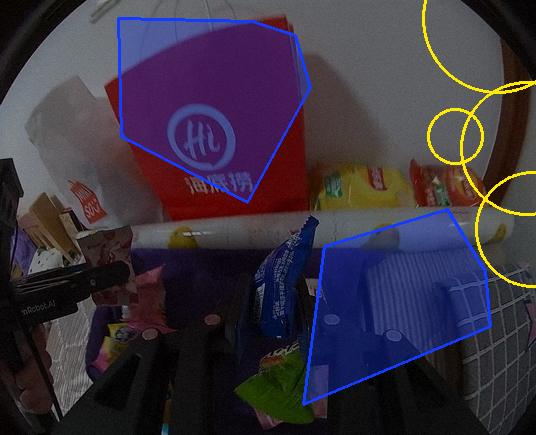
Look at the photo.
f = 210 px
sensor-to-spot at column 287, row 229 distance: 23 centimetres
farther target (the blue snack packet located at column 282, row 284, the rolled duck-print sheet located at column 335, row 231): the rolled duck-print sheet
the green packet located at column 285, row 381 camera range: 11 centimetres
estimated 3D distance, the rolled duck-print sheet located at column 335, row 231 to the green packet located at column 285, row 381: 16 centimetres
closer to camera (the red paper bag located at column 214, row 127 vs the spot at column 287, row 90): the spot at column 287, row 90
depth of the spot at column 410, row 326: 18 centimetres
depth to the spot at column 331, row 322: 7 centimetres
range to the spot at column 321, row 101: 27 centimetres
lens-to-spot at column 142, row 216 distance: 31 centimetres
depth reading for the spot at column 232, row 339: 7 centimetres
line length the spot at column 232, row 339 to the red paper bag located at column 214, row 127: 20 centimetres
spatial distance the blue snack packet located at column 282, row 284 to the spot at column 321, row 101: 30 centimetres
